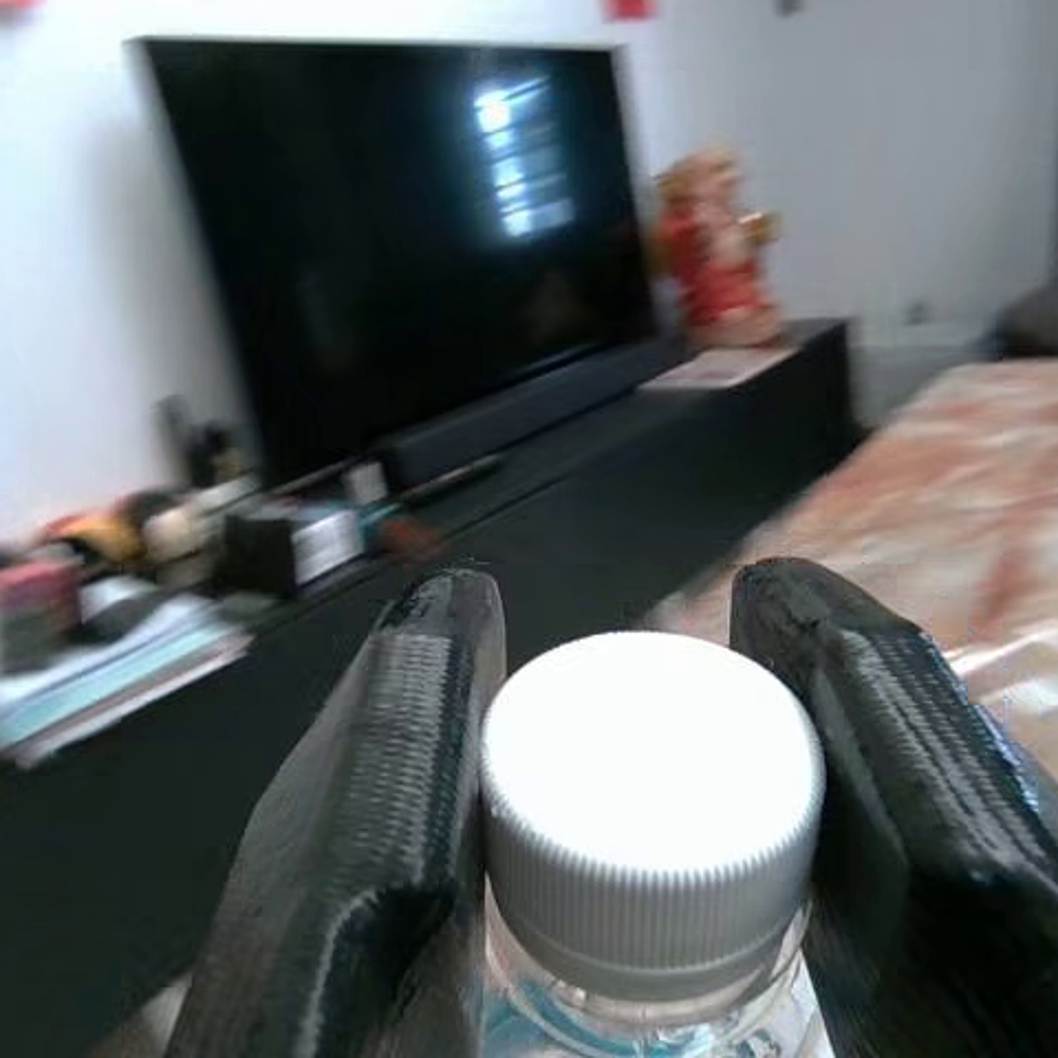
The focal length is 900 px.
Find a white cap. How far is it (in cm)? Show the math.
Position in the image: (655, 765)
Edge pixels: (653, 633), (653, 999)
Size in pixels = 999 - 633 = 366 px
Real size: about 3.1 cm
Distance from the camera = focal length * real size / size in pixels = 900 * 3.1 / 366 = 7.6 cm
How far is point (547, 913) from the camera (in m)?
0.068
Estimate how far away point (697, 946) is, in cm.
6.6
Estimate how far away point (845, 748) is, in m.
0.068
